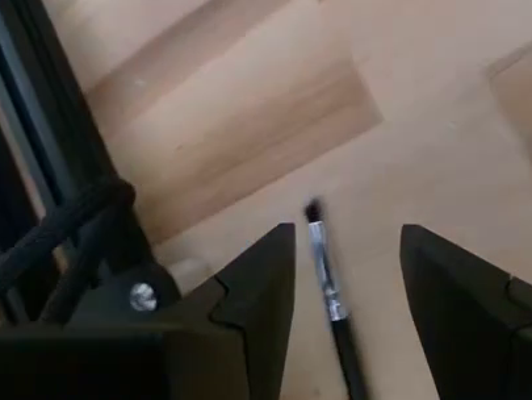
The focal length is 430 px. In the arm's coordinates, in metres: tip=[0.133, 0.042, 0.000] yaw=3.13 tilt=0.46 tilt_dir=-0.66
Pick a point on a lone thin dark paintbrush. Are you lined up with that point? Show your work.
Lone thin dark paintbrush: pixel (329, 287)
Spot straight below the gripper: (368, 232)
Error right in the picture ≈ -0.013 m
Error up in the picture ≈ -0.019 m
Picture right, in the arm's axes = (cos(yaw), sin(yaw)) = (cos(3.13), sin(3.13)) = (-1.000, 0.012)
Picture up, in the arm's axes = (-sin(yaw), cos(yaw)) = (-0.012, -1.000)
Move = error right * picture right + error up * picture up = -0.013 * (-1.000, 0.012) + (-0.019) * (-0.012, -1.000) = (0.013, 0.019) m
Target = tip + move = (0.133, 0.042) + (0.013, 0.019) = (0.146, 0.061) m
Length of the move = sqrt(0.013^2 + 0.019^2) = 0.023 m
Lined up (within 0.02 m)? 0.023 >= 0.02, so no
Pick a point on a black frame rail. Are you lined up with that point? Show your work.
Black frame rail: pixel (49, 120)
Spot straight below the gripper: (368, 232)
Error right in the picture ≈ -0.119 m
Error up in the picture ≈ 0.035 m
Picture right, in the arm's axes = (cos(yaw), sin(yaw)) = (cos(3.13), sin(3.13)) = (-1.000, 0.012)
Picture up, in the arm's axes = (-sin(yaw), cos(yaw)) = (-0.012, -1.000)
Move = error right * picture right + error up * picture up = -0.119 * (-1.000, 0.012) + 0.035 * (-0.012, -1.000) = (0.119, -0.036) m
Target = tip + move = (0.133, 0.042) + (0.119, -0.036) = (0.252, 0.006) m
Length of the move = sqrt(0.119^2 + (-0.036)^2) = 0.124 m
Lined up (within 0.02 m)? 0.124 >= 0.02, so no
